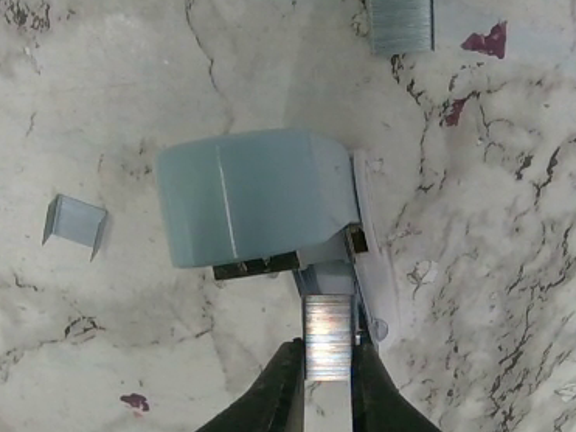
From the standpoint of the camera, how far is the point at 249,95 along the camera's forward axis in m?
0.14

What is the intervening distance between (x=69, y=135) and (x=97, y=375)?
0.08 metres

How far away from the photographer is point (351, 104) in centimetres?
14.0

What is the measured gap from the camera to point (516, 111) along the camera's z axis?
0.14 meters

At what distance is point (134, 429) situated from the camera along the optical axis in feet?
0.69

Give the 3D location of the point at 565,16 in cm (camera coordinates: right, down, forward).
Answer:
(5.8, -4.1, 12.4)

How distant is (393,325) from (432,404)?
0.04m

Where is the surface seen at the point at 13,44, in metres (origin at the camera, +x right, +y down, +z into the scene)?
(-0.059, -0.036, 0.142)

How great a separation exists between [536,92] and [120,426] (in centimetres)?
16.9

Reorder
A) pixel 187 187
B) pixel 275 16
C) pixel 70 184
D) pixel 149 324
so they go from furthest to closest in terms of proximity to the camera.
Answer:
pixel 149 324 > pixel 70 184 > pixel 275 16 > pixel 187 187

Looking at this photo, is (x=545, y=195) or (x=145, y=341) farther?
(x=145, y=341)

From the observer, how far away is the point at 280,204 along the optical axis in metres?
0.08

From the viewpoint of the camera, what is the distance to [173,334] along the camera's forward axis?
184 mm

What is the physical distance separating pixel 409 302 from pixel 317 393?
0.05m

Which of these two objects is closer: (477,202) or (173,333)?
(477,202)

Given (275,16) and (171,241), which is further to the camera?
(275,16)

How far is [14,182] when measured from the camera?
0.527ft

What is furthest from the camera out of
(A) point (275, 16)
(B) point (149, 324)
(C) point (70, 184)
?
(B) point (149, 324)

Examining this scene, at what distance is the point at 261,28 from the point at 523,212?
0.252 feet

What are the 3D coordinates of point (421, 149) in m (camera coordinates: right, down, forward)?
(0.032, -0.016, 0.144)

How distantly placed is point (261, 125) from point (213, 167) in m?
0.07

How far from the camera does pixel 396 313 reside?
17.1 cm

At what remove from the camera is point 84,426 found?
21.1cm
